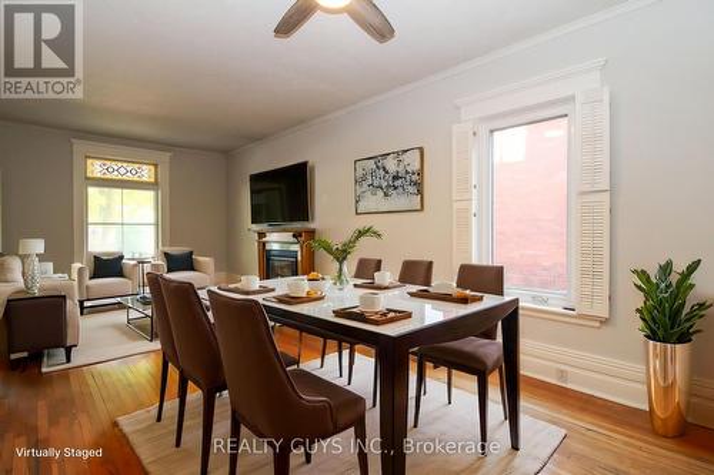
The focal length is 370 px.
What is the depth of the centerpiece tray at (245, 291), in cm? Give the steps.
Opposite edges: (219, 289), (275, 289)
Physical size ~ 32.6 cm
Apparent size = 275 - 219 = 56 px
Depth = focal length * physical size / apparent size = 370 * 32.6 / 56 = 215.4 cm
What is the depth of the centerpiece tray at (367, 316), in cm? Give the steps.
Opposite edges: (332, 312), (410, 318)
Physical size ~ 31.8 cm
Apparent size = sqrt((410 - 332)**2 + (318 - 312)**2) = 78 px
Depth = focal length * physical size / apparent size = 370 * 31.8 / 78 = 150.8 cm
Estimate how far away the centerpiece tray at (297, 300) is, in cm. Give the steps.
Opposite edges: (264, 298), (321, 300)
Physical size ~ 29.1 cm
Apparent size = sqrt((321 - 264)**2 + (300 - 298)**2) = 57 px
Depth = focal length * physical size / apparent size = 370 * 29.1 / 57 = 188.9 cm
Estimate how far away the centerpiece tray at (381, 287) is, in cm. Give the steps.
Opposite edges: (353, 286), (404, 286)
Physical size ~ 33.0 cm
Apparent size = 404 - 353 = 51 px
Depth = focal length * physical size / apparent size = 370 * 33.0 / 51 = 239.4 cm
